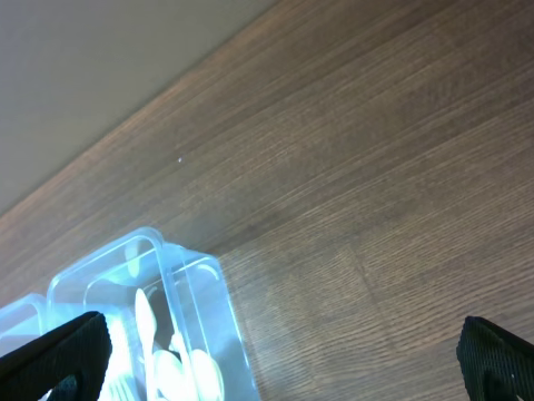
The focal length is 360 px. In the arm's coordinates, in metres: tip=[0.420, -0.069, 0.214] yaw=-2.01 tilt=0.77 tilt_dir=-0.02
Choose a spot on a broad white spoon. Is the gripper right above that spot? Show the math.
Broad white spoon: pixel (145, 315)
Spot straight below the gripper: (384, 308)
Gap right in the image ≈ -0.247 m
Gap up in the image ≈ -0.012 m
Image right, in the arm's axes = (cos(yaw), sin(yaw)) = (cos(-2.01), sin(-2.01)) = (-0.425, -0.905)
Image up, in the arm's axes = (-sin(yaw), cos(yaw)) = (0.905, -0.425)
Move = gap right × image right + gap up × image up = -0.247 × (-0.425, -0.905) + (-0.012) × (0.905, -0.425) = (0.094, 0.229) m
Target = tip + move = (0.420, -0.069) + (0.094, 0.229) = (0.514, 0.160) m
Length of the move = √(0.094² + 0.229²) = 0.248 m
Lined up (within 0.02 m)? 0.248 ≥ 0.02, so no
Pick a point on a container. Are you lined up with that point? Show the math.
Container: pixel (142, 265)
Spot straight below the gripper: (384, 308)
Gap right in the image ≈ -0.229 m
Gap up in the image ≈ 0.037 m
Image right, in the arm's axes = (cos(yaw), sin(yaw)) = (cos(-2.01), sin(-2.01)) = (-0.425, -0.905)
Image up, in the arm's axes = (-sin(yaw), cos(yaw)) = (0.905, -0.425)
Move = gap right × image right + gap up × image up = -0.229 × (-0.425, -0.905) + 0.037 × (0.905, -0.425) = (0.131, 0.192) m
Target = tip + move = (0.420, -0.069) + (0.131, 0.192) = (0.551, 0.123) m
Length of the move = √(0.131² + 0.192²) = 0.232 m
Lined up (within 0.02 m)? 0.232 ≥ 0.02, so no
